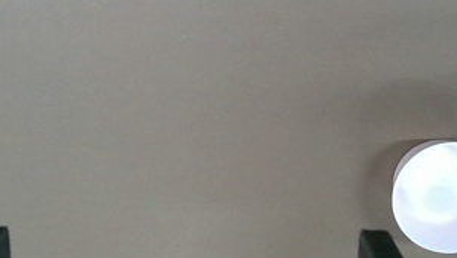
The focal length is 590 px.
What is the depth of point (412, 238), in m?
0.63
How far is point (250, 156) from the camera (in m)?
0.64
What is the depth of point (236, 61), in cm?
63.0
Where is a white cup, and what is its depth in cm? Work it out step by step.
Position in the image: (453, 197)
Edge pixels: (451, 141), (451, 254)
Size in the image = 254 - 141 = 113 px
True size ~ 12.2 cm
Depth = focal length * true size / size in the image = 590 * 12.2 / 113 = 63.7 cm
